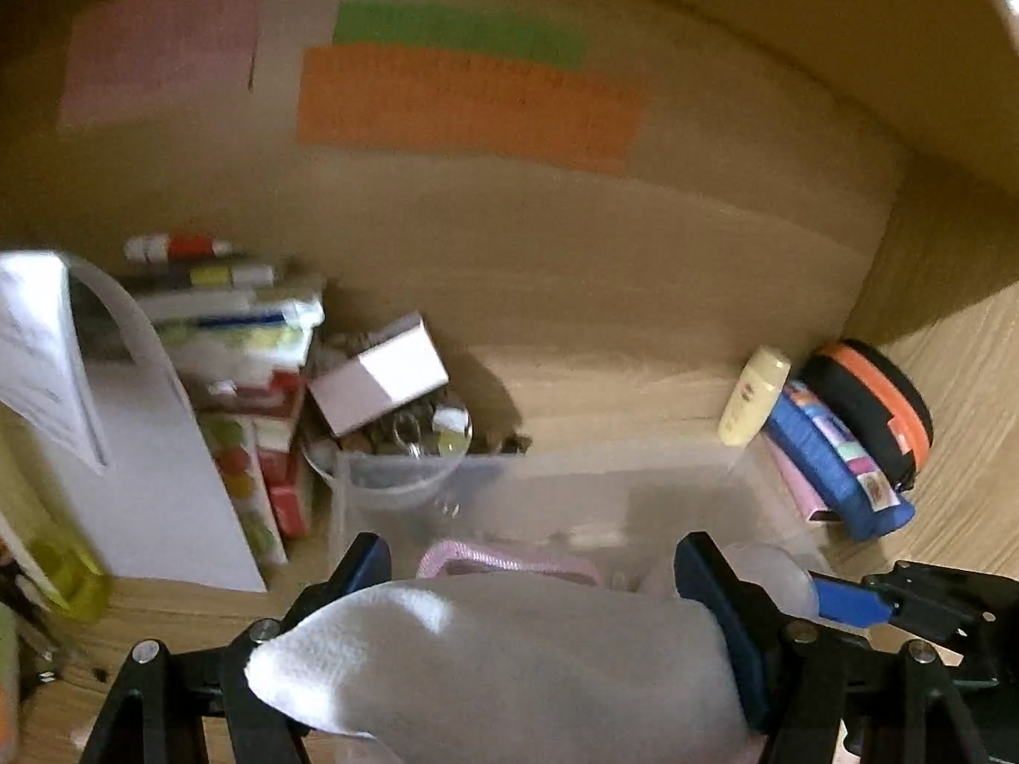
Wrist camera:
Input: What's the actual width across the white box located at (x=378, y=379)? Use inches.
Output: 1.4 inches
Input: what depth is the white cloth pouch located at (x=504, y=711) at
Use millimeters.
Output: 66 millimeters
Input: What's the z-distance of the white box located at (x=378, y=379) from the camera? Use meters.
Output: 0.231 meters
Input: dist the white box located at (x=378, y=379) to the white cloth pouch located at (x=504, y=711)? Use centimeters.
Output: 19.6 centimeters
